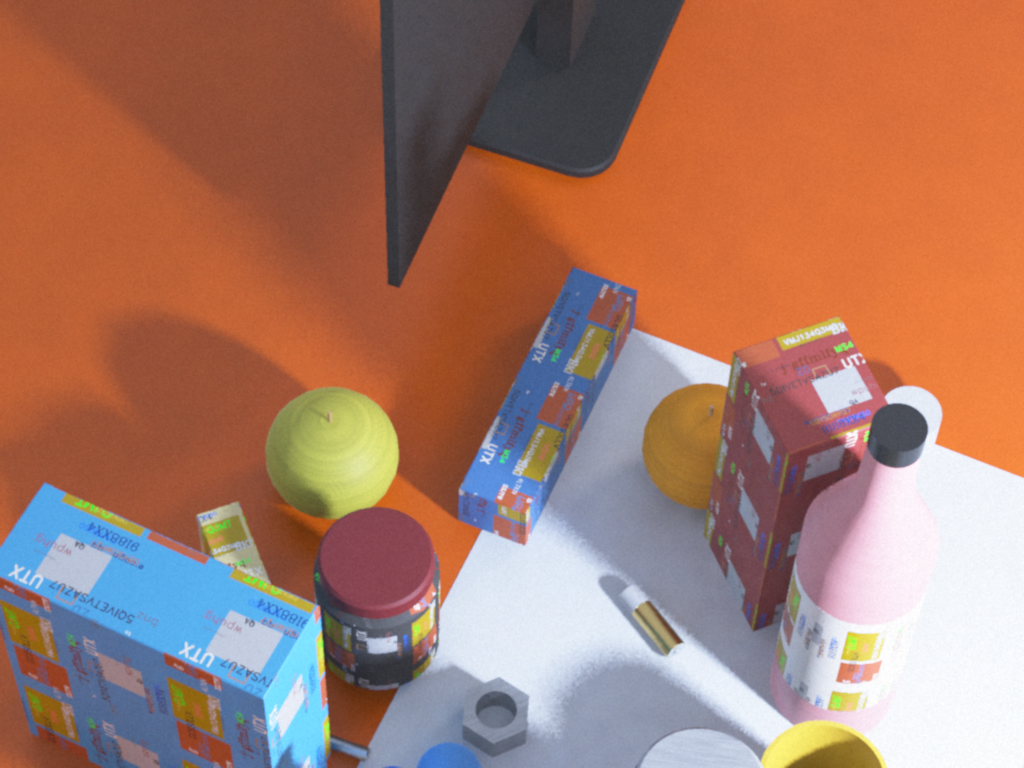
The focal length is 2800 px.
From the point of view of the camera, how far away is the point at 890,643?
1.596 metres

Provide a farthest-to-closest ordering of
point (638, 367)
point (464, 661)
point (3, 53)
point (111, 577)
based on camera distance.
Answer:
point (3, 53) → point (638, 367) → point (464, 661) → point (111, 577)

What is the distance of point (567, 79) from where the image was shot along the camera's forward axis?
195.2 centimetres

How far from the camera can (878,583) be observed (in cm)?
153.4

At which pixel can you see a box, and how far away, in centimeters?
(547, 406), 177.0 centimeters

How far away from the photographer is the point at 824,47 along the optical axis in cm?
198.5

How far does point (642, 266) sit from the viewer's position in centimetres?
188.0

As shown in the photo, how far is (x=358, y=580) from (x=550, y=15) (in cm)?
48.1

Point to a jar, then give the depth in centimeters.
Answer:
(378, 598), 162.1 centimeters

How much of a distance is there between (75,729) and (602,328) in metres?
0.425

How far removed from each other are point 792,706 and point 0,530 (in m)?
0.507

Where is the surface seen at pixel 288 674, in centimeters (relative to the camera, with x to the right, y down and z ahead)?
(-12.0, 15.6, 150.3)

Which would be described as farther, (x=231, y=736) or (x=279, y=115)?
(x=279, y=115)

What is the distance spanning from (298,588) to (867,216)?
0.475 m

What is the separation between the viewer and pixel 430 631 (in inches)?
65.92

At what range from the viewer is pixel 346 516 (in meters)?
1.650

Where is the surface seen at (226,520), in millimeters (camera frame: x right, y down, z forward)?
(-172, 82, 1684)

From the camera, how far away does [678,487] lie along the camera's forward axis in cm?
173.7

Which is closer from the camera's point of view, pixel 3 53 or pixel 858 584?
pixel 858 584
